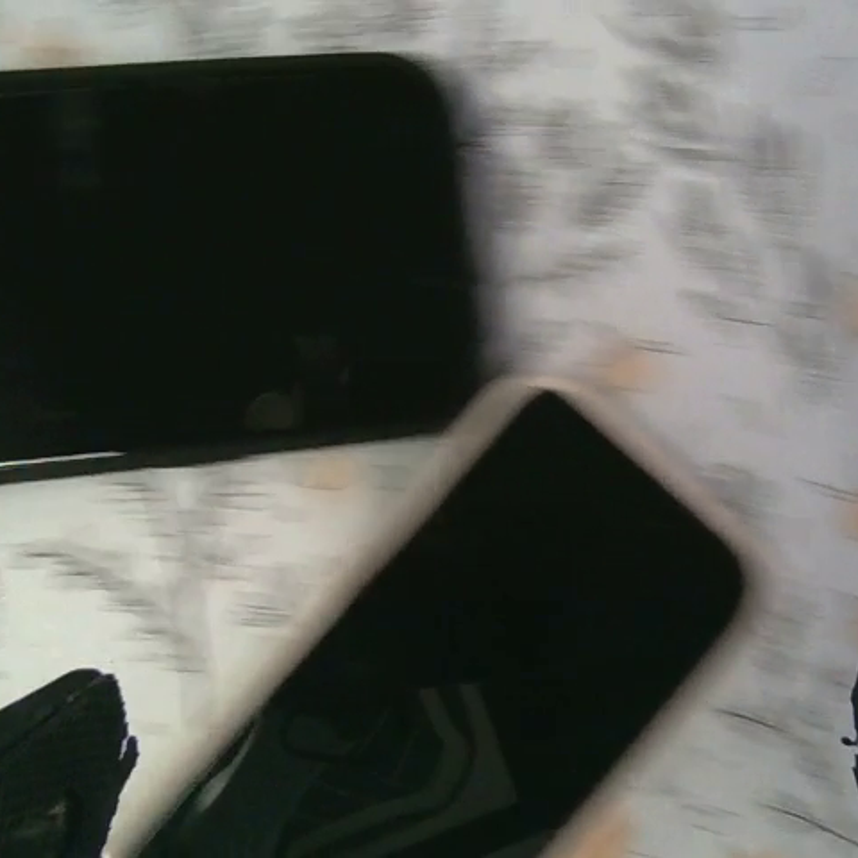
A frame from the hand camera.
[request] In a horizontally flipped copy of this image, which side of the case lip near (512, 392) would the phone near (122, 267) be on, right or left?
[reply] Right.
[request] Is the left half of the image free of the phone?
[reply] No.
